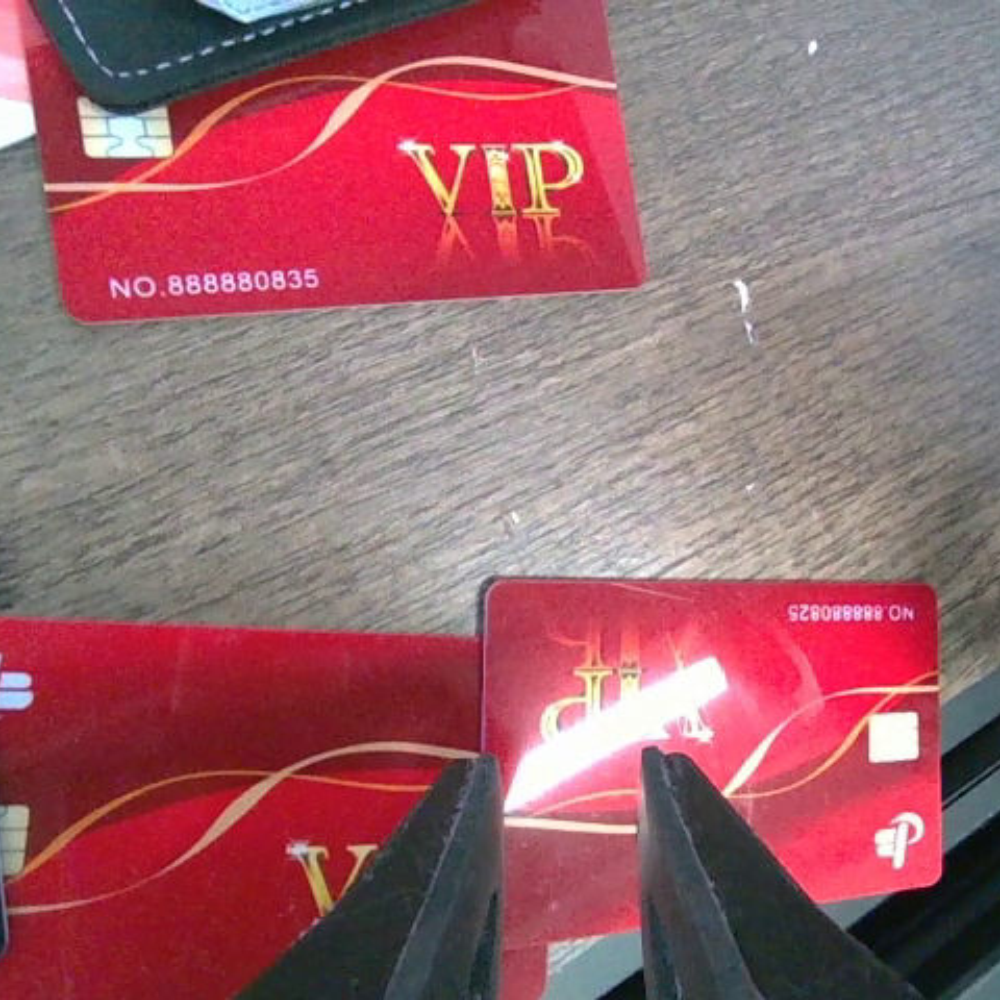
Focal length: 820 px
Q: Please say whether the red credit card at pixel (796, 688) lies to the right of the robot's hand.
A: Yes.
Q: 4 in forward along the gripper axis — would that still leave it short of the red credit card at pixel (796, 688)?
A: No.
